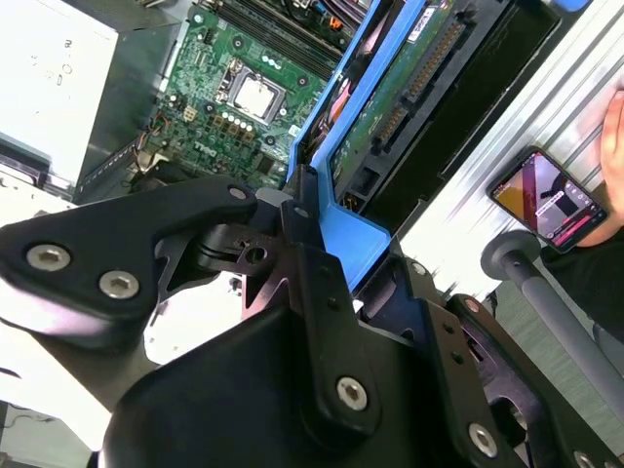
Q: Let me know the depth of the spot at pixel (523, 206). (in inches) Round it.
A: 19 inches
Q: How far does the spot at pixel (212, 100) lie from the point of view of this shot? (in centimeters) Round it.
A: 42 centimeters
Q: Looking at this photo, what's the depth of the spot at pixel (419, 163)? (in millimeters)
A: 131 millimeters
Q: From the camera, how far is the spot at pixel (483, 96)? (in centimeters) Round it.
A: 12 centimeters
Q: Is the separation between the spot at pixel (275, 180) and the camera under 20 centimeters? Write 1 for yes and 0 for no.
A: 0
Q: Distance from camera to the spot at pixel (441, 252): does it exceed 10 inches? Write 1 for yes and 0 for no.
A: 1
